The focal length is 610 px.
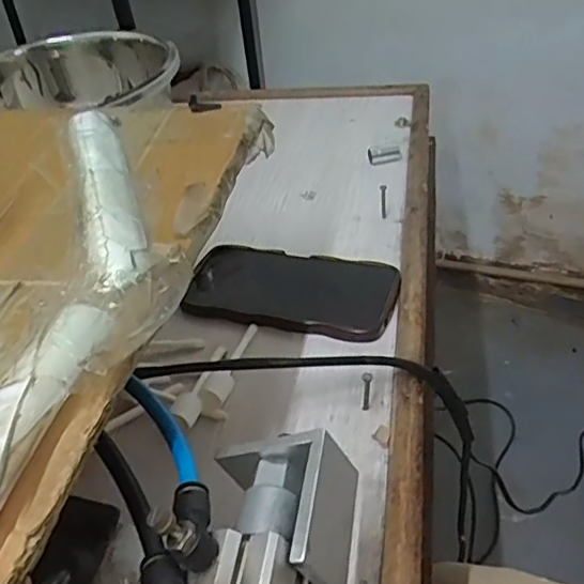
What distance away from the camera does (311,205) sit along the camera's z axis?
0.600 meters

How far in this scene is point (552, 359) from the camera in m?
1.375

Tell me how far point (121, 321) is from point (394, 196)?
39.2cm

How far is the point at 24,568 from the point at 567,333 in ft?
4.766

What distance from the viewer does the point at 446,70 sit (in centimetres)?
114.0

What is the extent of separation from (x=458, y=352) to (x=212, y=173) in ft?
3.809

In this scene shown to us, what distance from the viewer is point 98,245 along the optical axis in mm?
274

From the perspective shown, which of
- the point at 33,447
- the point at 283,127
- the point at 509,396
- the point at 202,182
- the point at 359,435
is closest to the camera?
the point at 33,447

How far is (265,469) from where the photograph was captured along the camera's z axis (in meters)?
0.282

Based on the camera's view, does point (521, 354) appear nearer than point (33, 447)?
No

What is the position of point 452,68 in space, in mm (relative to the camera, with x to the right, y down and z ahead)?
(296, -410, 1127)

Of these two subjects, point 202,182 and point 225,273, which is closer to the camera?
point 202,182

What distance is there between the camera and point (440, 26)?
101.7cm

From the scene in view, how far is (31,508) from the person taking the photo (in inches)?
7.77

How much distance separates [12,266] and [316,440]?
0.169m

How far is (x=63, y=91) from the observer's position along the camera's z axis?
0.680 metres

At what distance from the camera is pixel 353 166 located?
64.6 cm

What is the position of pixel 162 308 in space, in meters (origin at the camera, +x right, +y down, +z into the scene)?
(-0.054, 0.007, 0.255)

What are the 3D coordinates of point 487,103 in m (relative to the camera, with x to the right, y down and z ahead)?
(0.374, -0.362, 1.176)

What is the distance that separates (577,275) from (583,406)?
0.329 meters

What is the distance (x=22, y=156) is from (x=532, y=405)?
1169 millimetres

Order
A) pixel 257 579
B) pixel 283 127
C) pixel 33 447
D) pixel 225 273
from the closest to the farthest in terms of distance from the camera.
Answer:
pixel 33 447 → pixel 257 579 → pixel 225 273 → pixel 283 127

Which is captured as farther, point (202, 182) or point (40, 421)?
point (202, 182)
